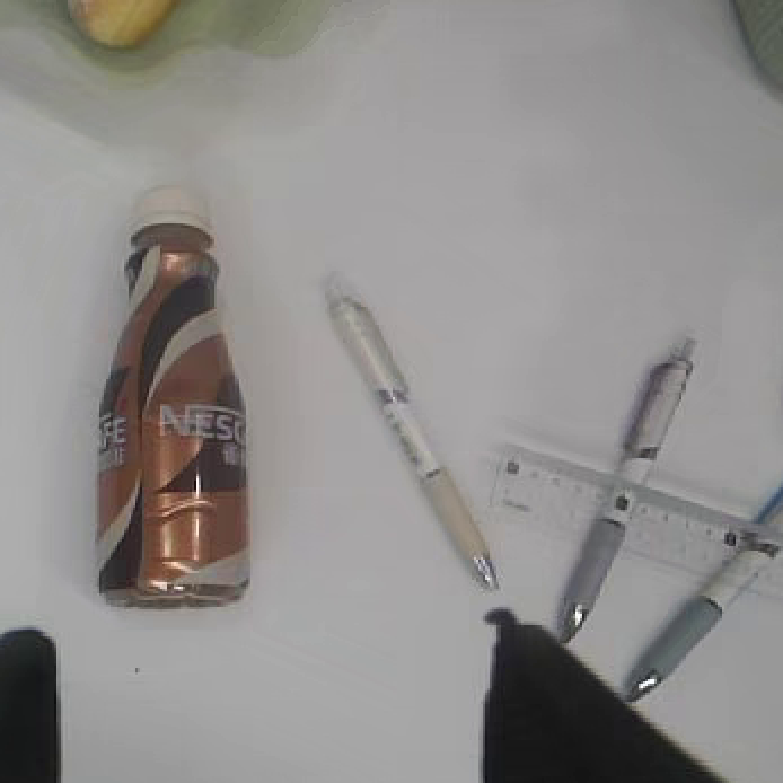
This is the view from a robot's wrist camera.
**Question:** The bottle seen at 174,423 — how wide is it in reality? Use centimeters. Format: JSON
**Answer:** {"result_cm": 5.1}

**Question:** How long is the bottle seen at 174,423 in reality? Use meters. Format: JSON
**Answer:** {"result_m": 0.164}

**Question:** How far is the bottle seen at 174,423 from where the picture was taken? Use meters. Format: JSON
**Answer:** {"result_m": 0.403}

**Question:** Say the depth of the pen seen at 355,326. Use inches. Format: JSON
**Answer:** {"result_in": 18.6}

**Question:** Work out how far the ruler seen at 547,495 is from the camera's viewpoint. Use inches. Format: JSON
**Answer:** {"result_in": 18.8}

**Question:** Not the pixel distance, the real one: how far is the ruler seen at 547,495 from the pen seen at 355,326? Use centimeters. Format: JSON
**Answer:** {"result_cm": 11.0}

